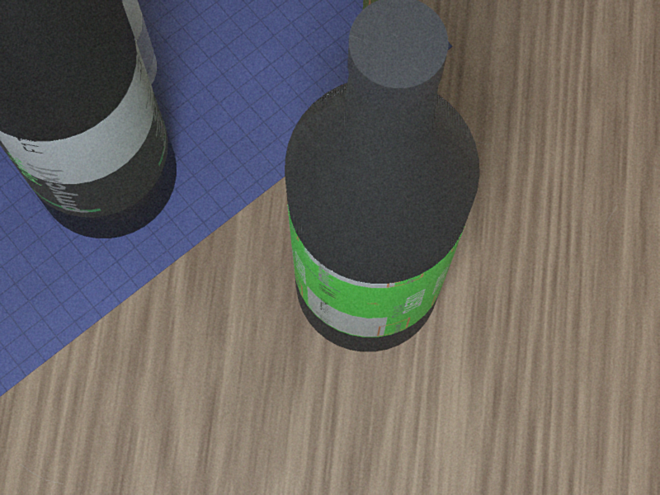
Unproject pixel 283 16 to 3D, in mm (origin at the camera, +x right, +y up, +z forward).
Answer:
(-26, 130, 707)

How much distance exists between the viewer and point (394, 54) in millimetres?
376

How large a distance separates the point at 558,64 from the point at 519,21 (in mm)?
33

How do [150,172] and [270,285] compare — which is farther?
[270,285]

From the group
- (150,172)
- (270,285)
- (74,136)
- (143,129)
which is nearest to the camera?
(74,136)

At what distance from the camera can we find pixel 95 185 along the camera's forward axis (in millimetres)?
589

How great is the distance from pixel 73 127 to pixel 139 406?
185 millimetres

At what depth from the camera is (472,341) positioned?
659 millimetres

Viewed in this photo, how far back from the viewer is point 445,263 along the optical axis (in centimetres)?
53.5

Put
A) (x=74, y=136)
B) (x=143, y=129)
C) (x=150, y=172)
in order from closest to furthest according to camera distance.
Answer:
(x=74, y=136) → (x=143, y=129) → (x=150, y=172)

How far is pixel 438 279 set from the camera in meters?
0.555

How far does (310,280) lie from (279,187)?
129 mm

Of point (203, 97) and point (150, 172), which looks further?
point (203, 97)

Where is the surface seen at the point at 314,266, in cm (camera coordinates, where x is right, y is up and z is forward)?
(-0.6, -0.8, 52.6)

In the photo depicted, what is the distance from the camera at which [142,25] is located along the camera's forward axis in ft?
2.110

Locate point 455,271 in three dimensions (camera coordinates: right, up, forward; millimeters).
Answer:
(67, -13, 669)

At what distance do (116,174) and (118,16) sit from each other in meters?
0.107

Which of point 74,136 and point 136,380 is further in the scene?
point 136,380

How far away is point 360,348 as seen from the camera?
0.649 metres

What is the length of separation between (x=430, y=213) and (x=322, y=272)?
78 millimetres

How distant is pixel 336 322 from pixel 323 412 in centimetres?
6.6

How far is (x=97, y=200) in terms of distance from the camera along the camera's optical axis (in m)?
0.609

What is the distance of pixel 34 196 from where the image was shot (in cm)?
67.8
